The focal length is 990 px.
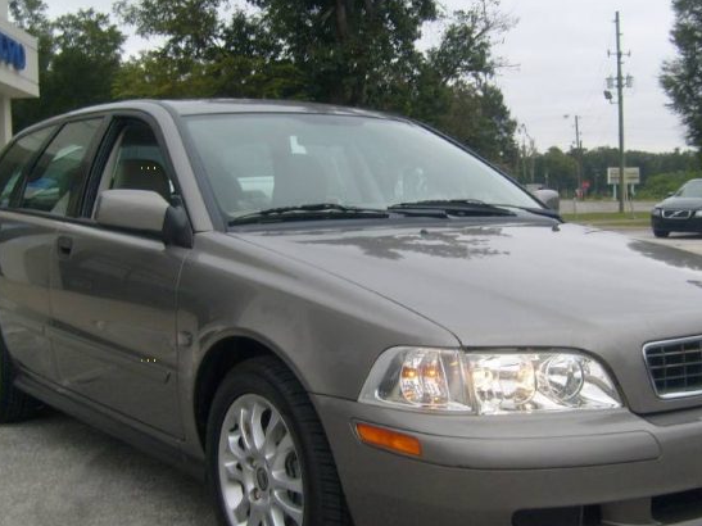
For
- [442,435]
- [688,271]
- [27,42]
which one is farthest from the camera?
[27,42]

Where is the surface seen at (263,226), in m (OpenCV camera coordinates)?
(-0.31, -0.13, 3.53)

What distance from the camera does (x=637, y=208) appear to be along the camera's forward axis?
54.5 meters

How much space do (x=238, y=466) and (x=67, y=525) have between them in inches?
36.2

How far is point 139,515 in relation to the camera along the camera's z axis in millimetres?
3785

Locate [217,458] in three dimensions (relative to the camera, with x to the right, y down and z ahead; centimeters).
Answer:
(-44, 64, 324)

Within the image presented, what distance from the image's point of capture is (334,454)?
2743 mm

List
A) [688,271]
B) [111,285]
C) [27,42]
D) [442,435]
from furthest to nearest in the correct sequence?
[27,42]
[111,285]
[688,271]
[442,435]

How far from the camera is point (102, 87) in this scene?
5399 centimetres

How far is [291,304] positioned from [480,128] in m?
59.9

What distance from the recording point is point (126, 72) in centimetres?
3066

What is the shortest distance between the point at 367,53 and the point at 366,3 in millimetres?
2594

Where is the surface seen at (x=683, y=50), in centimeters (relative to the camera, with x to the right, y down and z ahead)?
(2129, -1361, 6288)

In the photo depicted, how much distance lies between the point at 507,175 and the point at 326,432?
253 cm

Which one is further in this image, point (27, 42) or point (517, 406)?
point (27, 42)

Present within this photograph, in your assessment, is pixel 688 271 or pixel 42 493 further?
pixel 42 493

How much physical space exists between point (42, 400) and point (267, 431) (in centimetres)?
203

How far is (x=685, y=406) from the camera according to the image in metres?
2.68

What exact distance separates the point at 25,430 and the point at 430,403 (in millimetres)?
3202

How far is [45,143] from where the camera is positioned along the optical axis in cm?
513

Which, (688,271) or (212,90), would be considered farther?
(212,90)

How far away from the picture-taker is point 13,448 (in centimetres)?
480

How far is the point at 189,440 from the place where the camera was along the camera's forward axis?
136 inches
